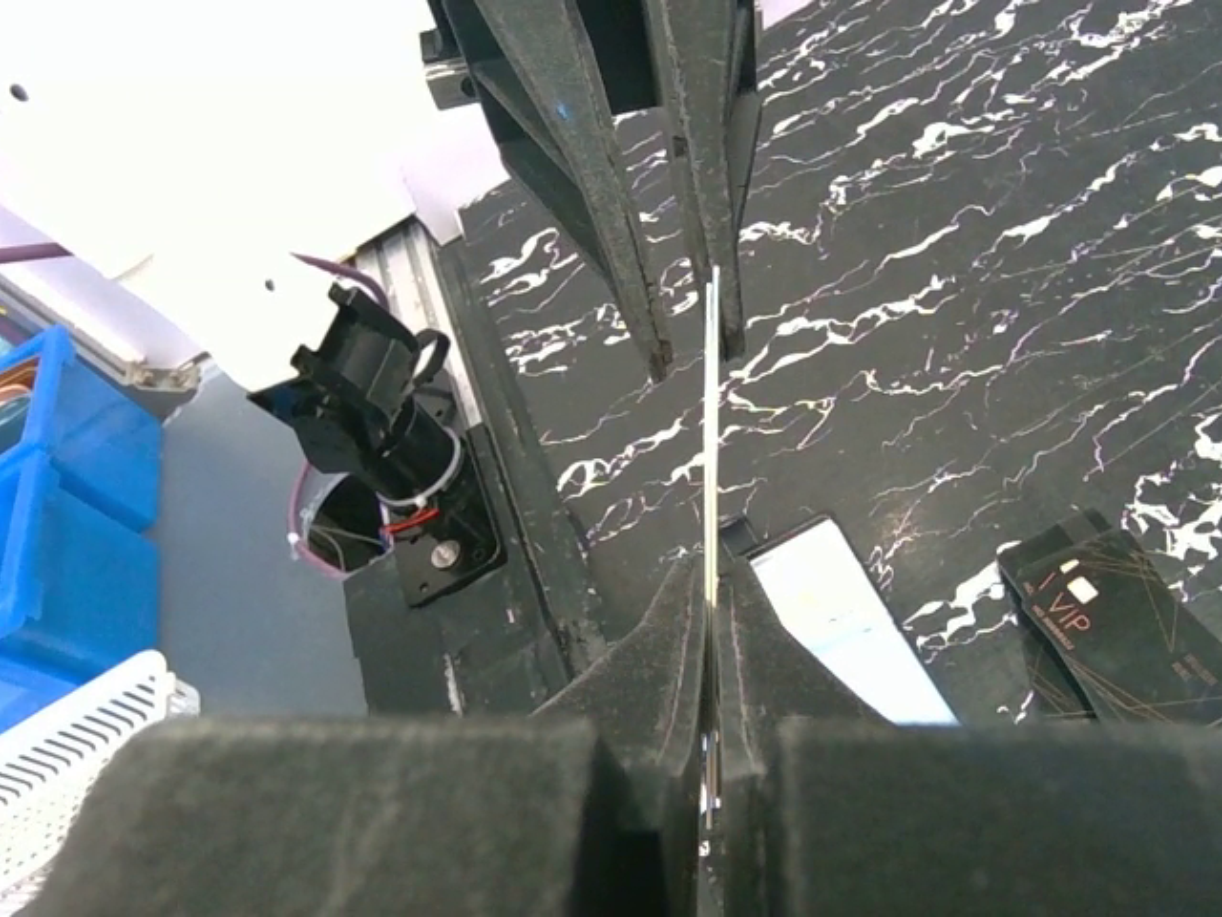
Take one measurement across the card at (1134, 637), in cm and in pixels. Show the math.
Physical span ≈ 5.8 cm
Edges: (1078, 687), (1177, 600)
Span in the image = √((1177 - 1078)² + (687 - 600)²) = 132 px
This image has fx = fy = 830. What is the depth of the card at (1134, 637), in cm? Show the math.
Distance = focal length · physical span / span in the image = 830 · 5.8 / 132 = 36.5 cm
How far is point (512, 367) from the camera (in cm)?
61.8
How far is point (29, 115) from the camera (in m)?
0.34
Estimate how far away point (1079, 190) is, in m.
0.53
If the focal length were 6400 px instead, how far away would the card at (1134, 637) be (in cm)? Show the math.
Distance = focal length · physical span / span in the image = 6400 · 5.8 / 132 = 281.2 cm
